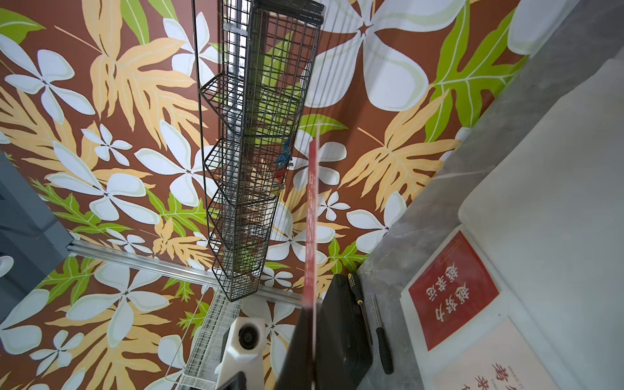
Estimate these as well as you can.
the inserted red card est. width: 0.092 m
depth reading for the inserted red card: 0.301 m
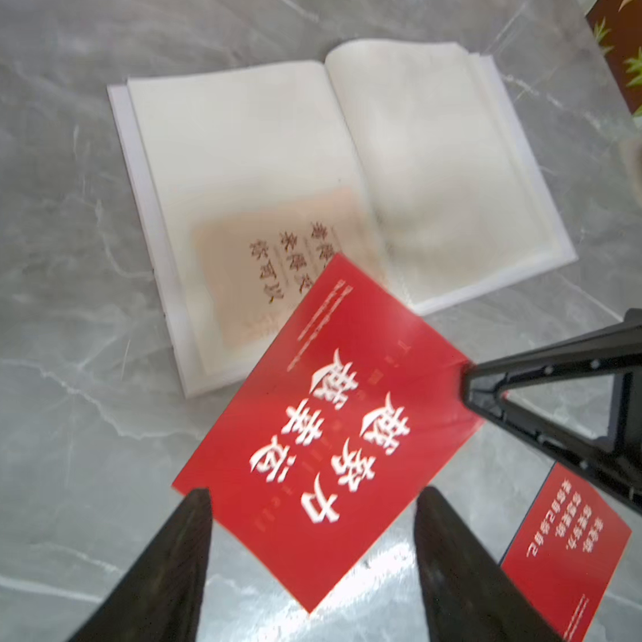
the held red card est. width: 0.092 m
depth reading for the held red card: 0.181 m
